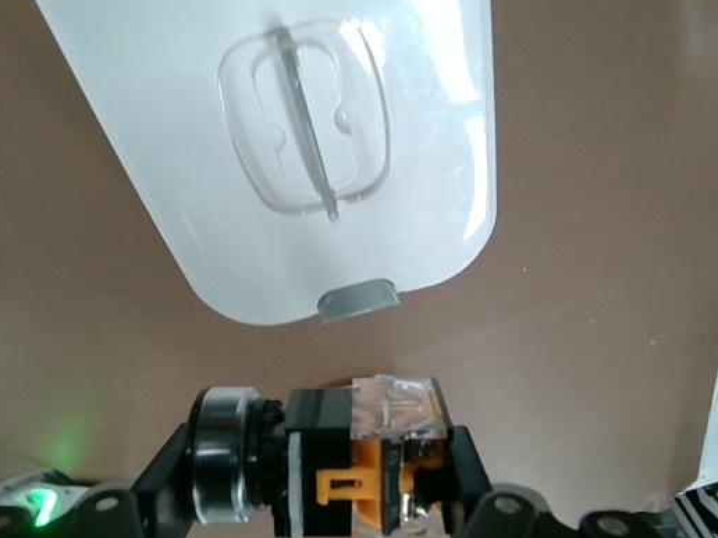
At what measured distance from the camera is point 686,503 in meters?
1.122

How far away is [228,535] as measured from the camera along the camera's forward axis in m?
0.935

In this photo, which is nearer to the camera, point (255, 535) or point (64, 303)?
point (64, 303)

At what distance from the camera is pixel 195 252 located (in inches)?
14.79

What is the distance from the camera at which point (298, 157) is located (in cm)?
34.2

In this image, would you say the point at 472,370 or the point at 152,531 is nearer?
the point at 152,531

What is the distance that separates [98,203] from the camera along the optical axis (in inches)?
19.92

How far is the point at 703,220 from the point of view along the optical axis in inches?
25.43

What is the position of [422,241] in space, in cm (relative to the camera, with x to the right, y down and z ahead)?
(4.7, -2.1, 40.1)

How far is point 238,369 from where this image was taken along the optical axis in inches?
26.81

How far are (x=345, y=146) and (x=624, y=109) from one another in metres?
0.341

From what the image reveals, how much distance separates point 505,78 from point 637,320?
43.3cm

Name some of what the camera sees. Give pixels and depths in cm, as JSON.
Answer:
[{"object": "orange switch", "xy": [366, 467], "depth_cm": 12.8}, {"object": "white box", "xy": [142, 89], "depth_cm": 29.9}]

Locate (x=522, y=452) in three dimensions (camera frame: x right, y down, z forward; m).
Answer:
(0.278, 0.313, 0.921)

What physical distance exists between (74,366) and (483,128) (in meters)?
0.546

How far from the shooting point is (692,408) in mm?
921

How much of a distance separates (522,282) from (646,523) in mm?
577

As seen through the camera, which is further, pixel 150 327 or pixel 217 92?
pixel 150 327
